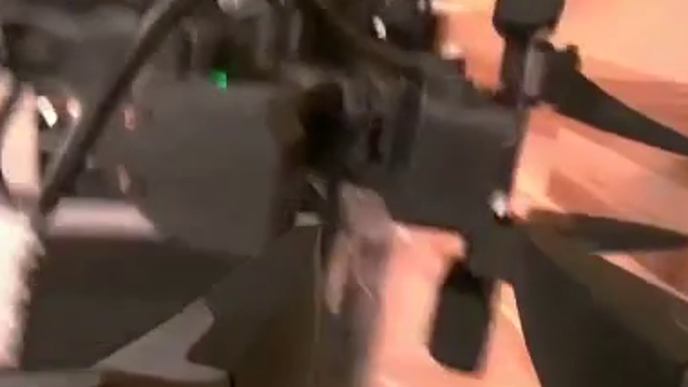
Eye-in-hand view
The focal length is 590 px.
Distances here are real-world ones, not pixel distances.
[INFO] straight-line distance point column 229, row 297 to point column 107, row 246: 334.6cm
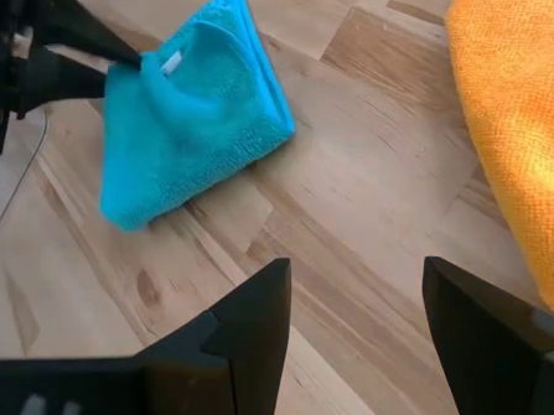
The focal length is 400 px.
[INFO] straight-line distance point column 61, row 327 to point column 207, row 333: 34.9cm
